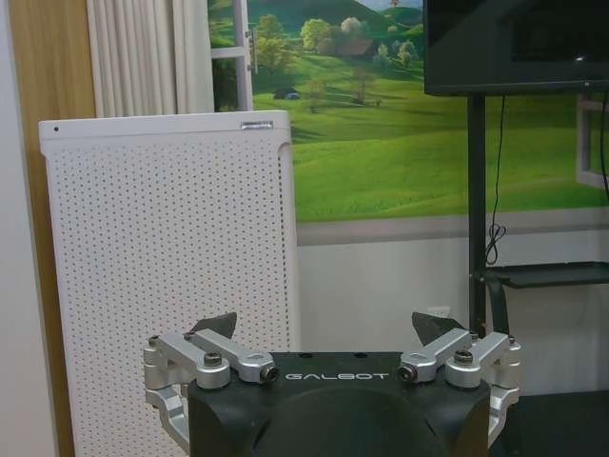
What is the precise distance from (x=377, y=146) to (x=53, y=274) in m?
1.056

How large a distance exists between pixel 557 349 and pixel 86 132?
1.689 m

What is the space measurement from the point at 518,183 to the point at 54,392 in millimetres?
1562

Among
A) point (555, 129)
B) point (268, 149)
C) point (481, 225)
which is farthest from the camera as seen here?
point (555, 129)

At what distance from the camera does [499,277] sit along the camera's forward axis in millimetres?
1186

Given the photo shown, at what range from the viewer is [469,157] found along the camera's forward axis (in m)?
1.229

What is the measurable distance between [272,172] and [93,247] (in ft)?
1.435

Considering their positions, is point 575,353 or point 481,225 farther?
point 575,353

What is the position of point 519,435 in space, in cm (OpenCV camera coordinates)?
(62.4, 59.3, 109.2)

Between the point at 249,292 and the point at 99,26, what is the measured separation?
0.978 m

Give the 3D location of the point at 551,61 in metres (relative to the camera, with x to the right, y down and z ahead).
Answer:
(0.704, -0.497, 1.069)

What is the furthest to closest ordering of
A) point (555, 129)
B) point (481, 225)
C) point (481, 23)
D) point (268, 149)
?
point (555, 129) → point (481, 225) → point (481, 23) → point (268, 149)

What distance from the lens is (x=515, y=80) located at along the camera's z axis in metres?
1.071

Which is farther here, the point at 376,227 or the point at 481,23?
the point at 376,227

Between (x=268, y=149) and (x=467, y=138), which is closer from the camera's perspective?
(x=268, y=149)

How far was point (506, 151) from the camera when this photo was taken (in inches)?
52.79

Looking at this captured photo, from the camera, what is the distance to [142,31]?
1152mm

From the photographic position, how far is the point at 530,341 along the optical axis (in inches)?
55.42

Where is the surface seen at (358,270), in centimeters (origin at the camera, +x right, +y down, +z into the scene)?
(18.9, 13.6, 138.0)

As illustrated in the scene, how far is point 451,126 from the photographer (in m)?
1.333

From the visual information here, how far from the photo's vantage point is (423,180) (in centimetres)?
135.0

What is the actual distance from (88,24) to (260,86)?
1.814ft

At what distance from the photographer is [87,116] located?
1106 mm
